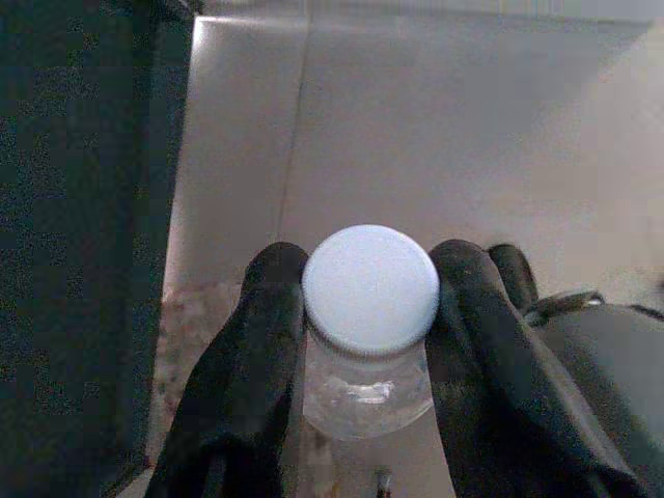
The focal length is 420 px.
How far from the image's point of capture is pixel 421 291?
8.5 cm

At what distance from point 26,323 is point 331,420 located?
53.7 cm

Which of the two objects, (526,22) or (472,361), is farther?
(526,22)

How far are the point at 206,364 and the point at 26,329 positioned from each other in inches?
22.47

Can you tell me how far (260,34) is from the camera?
67.3 centimetres

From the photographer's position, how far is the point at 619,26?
0.57m

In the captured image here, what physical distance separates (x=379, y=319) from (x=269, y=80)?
67.0 cm

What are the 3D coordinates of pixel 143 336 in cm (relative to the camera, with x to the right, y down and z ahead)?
(-33.4, 15.7, 72.0)

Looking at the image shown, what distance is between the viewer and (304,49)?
0.66 m

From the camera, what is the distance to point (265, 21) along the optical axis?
0.67 metres

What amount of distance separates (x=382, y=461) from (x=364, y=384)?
0.67 m

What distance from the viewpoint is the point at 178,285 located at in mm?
751

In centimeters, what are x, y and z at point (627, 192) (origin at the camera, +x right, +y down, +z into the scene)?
(39.6, -7.3, 57.3)

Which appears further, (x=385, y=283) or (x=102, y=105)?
(x=102, y=105)

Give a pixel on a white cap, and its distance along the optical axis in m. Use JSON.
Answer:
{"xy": [370, 289], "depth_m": 0.085}

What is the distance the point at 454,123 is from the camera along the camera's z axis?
2.022 ft

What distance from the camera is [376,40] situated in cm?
63.6

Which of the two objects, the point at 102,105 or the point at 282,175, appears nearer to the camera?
the point at 102,105
